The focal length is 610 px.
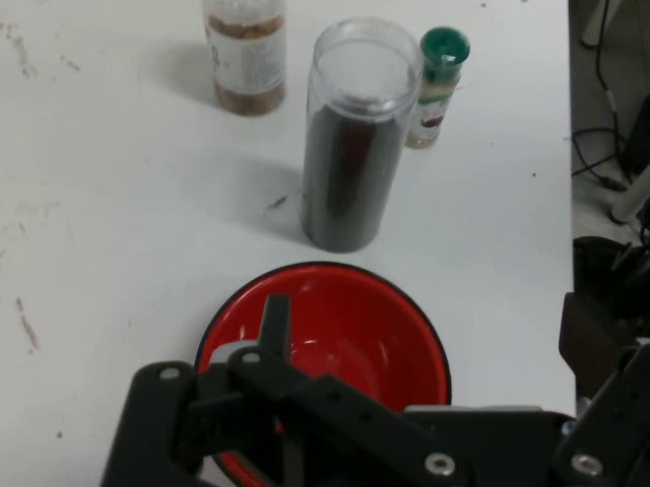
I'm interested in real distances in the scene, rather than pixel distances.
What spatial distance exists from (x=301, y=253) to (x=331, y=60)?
176 mm

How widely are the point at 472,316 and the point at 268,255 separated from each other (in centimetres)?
16.2

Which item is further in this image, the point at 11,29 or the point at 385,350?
the point at 11,29

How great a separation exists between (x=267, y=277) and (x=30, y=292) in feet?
0.604

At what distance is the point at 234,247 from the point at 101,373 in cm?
13.1

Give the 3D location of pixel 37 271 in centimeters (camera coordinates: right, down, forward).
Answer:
(-21.3, 2.1, 45.8)

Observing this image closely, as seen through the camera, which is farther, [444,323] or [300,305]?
[444,323]

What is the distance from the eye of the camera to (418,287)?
0.472 meters

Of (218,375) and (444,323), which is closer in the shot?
(218,375)

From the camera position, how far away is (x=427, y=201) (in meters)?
0.510

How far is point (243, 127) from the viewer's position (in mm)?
532

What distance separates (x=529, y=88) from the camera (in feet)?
1.884

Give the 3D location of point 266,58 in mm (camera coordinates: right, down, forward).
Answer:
(-46, -144, 481)

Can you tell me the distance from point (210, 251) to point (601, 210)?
927 millimetres

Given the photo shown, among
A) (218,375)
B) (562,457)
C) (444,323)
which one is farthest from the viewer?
(444,323)

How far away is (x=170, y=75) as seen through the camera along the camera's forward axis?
1.815 feet

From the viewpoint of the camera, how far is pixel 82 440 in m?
0.404

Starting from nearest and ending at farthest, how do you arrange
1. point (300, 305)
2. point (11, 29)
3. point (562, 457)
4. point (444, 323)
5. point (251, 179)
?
point (562, 457) → point (300, 305) → point (444, 323) → point (251, 179) → point (11, 29)

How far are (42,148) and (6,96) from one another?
0.067 meters

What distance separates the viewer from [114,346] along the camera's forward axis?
0.435 meters

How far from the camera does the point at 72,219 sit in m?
0.479

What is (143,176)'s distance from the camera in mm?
502

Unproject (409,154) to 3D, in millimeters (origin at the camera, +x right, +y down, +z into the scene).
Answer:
(73, -76, 532)
